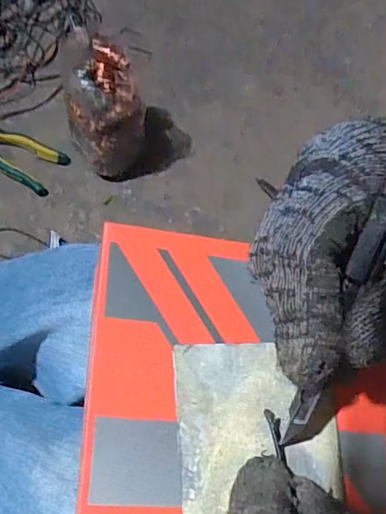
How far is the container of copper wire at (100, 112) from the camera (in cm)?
73.0
